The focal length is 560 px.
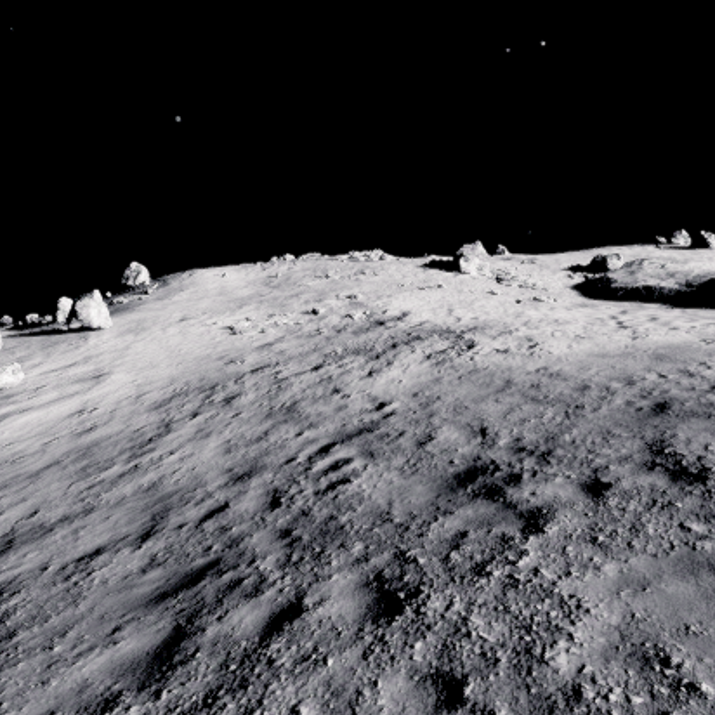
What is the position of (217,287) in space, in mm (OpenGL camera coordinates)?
(-13485, 6754, -52400)

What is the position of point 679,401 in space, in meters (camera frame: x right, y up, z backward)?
(5.73, -0.78, -10.32)

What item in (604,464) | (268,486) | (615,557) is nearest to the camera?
(615,557)

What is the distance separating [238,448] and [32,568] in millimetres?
5188

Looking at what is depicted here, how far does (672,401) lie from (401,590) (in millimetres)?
7293

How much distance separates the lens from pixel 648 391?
37.8 ft

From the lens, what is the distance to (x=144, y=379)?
23158 millimetres

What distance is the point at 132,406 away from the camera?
747 inches

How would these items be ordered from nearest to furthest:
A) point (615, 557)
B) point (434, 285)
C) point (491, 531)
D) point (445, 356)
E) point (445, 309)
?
point (615, 557) < point (491, 531) < point (445, 356) < point (445, 309) < point (434, 285)

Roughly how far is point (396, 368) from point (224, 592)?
40.2 feet

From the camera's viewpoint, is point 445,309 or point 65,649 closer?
point 65,649

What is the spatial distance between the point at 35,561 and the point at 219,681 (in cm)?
564

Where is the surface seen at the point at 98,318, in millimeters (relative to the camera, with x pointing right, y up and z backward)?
(-16228, 2435, -33703)

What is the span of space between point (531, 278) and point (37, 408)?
43269mm

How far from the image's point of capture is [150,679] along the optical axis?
490 centimetres

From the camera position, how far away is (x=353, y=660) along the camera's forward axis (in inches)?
181

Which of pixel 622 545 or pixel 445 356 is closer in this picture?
pixel 622 545

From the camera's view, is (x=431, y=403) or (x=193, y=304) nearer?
(x=431, y=403)

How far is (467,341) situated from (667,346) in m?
6.88

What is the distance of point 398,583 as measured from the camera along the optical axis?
570cm

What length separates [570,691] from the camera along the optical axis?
3831mm

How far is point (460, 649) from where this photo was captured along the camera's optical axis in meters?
4.47

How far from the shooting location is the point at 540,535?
618 cm
